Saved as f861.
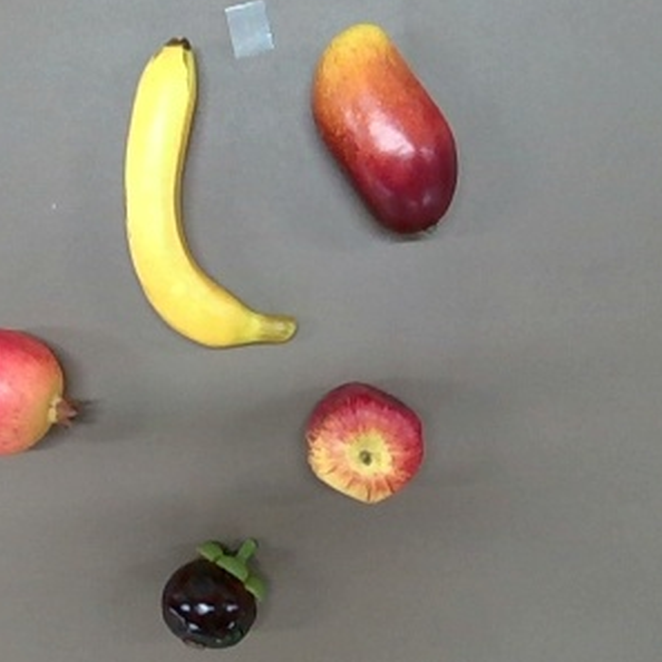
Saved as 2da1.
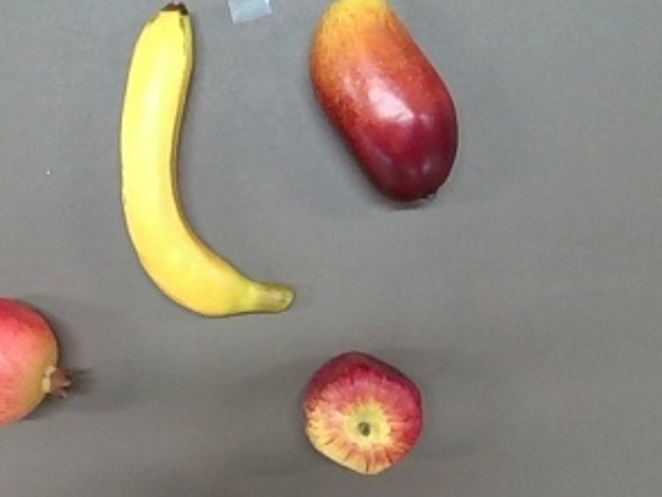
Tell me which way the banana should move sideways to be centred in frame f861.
right
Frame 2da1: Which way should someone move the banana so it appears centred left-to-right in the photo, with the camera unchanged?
right
